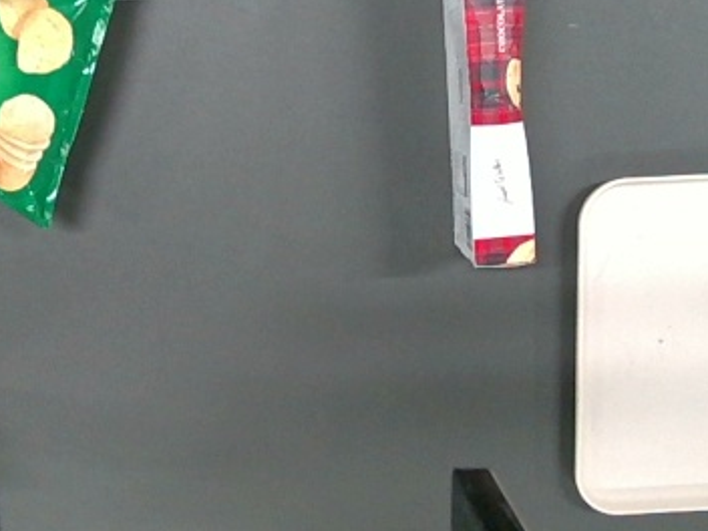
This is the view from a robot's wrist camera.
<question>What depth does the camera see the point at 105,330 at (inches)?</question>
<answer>23.0 in</answer>
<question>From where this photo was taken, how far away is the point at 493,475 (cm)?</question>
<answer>64.1 cm</answer>
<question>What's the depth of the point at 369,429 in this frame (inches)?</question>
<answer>24.5 in</answer>
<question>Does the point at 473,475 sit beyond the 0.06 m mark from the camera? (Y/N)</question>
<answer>Y</answer>
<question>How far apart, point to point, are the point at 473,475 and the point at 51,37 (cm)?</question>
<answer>44.1 cm</answer>
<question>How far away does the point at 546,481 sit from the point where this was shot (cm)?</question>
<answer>64.7 cm</answer>
